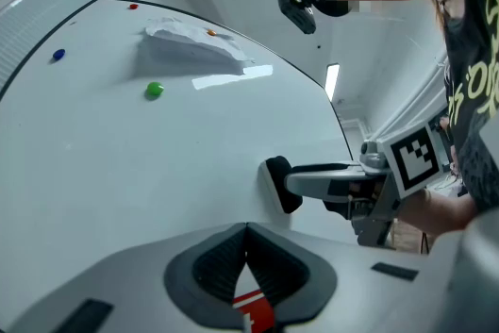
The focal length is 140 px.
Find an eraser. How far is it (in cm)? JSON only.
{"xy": [276, 183], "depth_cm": 25.2}
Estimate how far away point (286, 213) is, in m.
0.269
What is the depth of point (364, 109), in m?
3.187
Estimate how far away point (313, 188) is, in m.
0.165
